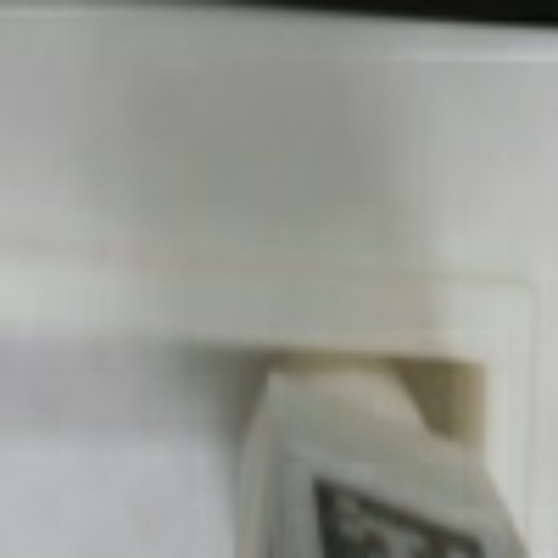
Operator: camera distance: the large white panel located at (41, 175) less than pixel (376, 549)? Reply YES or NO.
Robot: NO
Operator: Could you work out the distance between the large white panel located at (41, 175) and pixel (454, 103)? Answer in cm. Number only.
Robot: 5.6
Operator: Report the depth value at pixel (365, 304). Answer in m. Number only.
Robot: 0.121
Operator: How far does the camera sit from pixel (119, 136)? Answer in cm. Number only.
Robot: 11.9
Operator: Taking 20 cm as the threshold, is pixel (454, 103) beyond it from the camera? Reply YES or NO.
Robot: NO
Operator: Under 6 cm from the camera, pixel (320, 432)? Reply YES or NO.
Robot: NO
